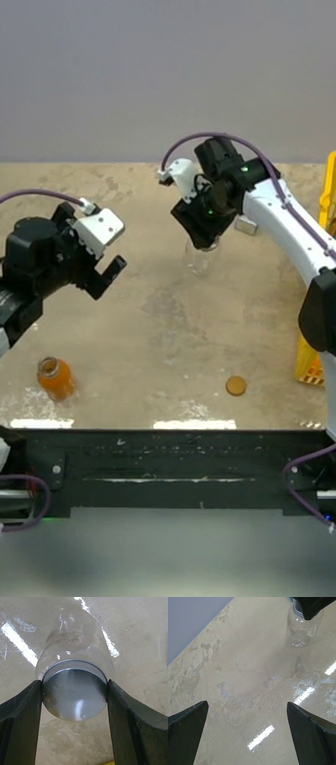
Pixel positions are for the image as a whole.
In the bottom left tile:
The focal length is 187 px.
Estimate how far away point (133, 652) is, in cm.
28.1
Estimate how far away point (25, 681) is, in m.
0.29
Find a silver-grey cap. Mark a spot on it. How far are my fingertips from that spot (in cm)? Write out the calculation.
Where the fingertips would meet: pixel (75, 682), depth ≈ 14.9 cm
Silver-grey cap: pixel (74, 695), depth ≈ 14.0 cm
Forward = object depth − fingertip depth = 14.0 − 14.9 = -0.9 cm
Right of the fingertips ≈ 0.0 cm
Down from the fingertips ≈ 0.9 cm
Total distance = √(forward² + right² + down²) = √((-0.9)² + 0.0² + 0.9²) = 1.3 cm
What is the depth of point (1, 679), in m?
0.28
